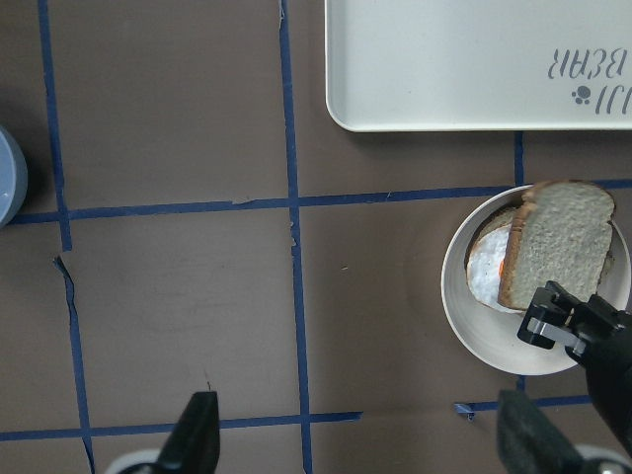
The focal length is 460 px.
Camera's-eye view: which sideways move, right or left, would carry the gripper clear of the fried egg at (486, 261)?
Left
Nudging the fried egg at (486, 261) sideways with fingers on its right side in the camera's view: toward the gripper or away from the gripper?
Toward the gripper
